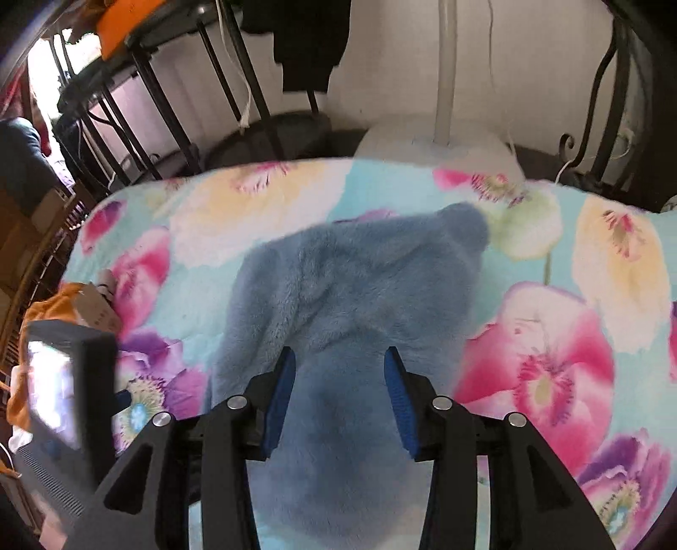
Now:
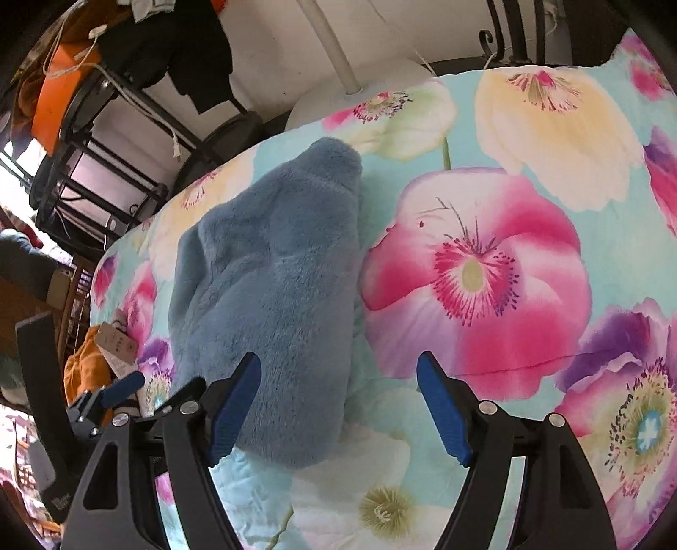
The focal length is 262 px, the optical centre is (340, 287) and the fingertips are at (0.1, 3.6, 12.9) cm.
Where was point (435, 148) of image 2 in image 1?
[539, 258]
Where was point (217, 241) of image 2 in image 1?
[321, 276]
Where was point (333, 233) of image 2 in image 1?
[460, 321]
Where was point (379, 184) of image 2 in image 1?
[487, 274]
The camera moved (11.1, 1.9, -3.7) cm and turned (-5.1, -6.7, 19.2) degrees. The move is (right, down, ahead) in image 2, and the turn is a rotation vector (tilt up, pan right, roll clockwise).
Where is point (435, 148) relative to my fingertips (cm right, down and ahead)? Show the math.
In image 1: (539, 258)
Lens distortion: too large to triangulate
Depth by eye ≈ 21.5 cm
Right of the camera ≈ 9.1 cm
Down from the camera ≈ -13.4 cm
Offset = (right, down, depth) − fingertips = (9.1, -13.4, 21.5) − (0.1, 3.6, 12.9) = (9.0, -17.0, 8.6) cm
Between the fingers? no
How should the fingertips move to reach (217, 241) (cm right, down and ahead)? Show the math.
In image 1: (321, 276)
Lens distortion: too large to triangulate
Depth by eye ≈ 19.2 cm
Right of the camera ≈ -9.9 cm
Down from the camera ≈ -3.7 cm
Offset = (right, down, depth) − fingertips = (-9.9, -3.7, 19.2) − (0.1, 3.6, 12.9) = (-10.0, -7.3, 6.3) cm
Between the fingers? no
